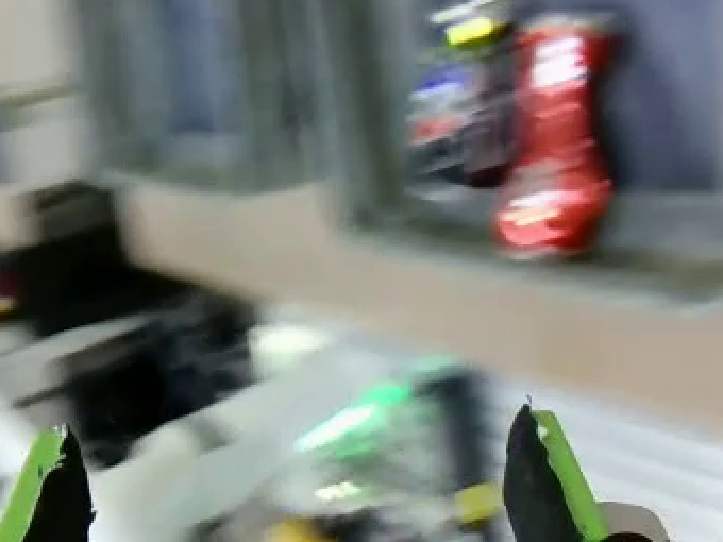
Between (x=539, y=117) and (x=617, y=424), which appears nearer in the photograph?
(x=539, y=117)

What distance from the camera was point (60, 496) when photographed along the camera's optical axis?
12.0 cm

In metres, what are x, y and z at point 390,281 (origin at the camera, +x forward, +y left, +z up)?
(0.598, -0.022, -0.008)

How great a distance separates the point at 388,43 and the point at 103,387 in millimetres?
2615

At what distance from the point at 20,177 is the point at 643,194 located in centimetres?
160.9

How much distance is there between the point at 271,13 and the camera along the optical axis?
0.545m

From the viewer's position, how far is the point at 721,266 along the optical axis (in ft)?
1.226

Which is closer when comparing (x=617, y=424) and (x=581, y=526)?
(x=581, y=526)

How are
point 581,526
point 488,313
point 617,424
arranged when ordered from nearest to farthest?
1. point 581,526
2. point 488,313
3. point 617,424

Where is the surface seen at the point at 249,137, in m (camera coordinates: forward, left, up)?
(0.553, 0.079, 0.097)

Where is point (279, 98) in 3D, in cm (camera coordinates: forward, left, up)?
(56.6, 5.9, 12.7)

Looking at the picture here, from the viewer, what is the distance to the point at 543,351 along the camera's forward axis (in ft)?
1.673

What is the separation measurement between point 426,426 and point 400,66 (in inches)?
15.99

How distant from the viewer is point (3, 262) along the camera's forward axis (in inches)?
68.73

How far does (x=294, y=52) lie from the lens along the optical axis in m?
0.566

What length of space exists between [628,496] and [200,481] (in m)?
0.415

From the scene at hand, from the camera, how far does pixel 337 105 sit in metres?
0.487

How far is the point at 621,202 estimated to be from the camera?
431 mm

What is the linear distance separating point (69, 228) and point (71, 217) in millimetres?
42

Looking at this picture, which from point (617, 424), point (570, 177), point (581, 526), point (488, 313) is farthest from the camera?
point (617, 424)

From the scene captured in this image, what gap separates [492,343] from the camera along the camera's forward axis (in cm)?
54.1

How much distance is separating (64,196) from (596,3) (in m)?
1.655

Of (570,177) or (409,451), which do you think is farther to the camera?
(409,451)
